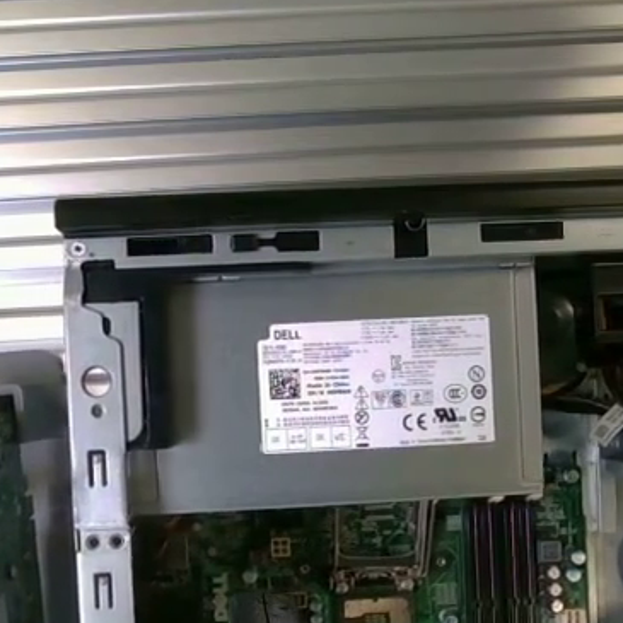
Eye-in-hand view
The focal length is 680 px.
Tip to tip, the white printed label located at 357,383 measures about 3.0 inches.
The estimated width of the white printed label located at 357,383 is 1.7 inches.
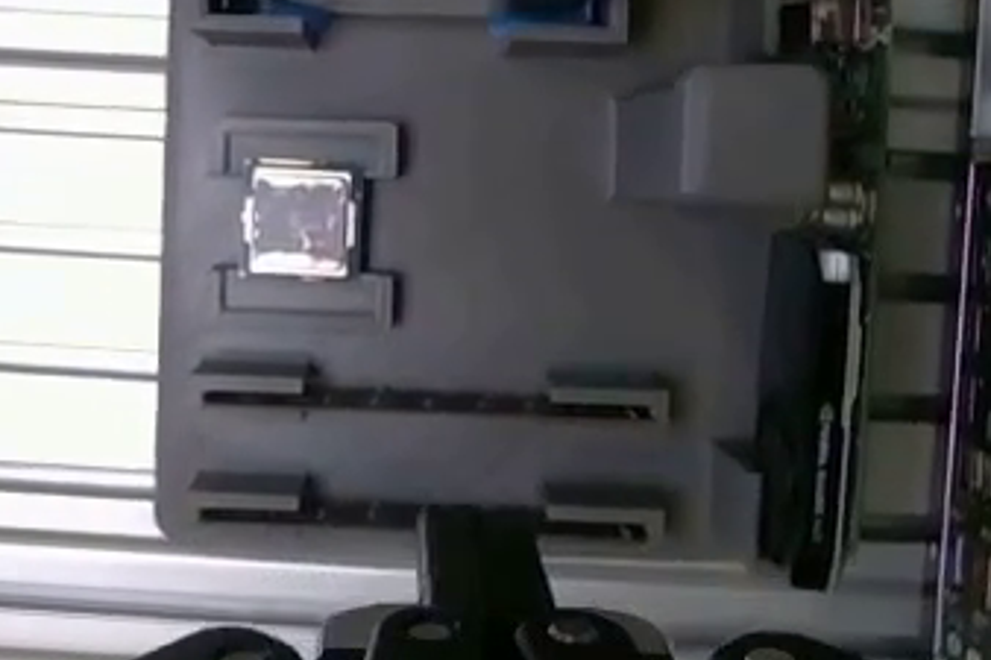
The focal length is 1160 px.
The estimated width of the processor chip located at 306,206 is 1.4 inches.
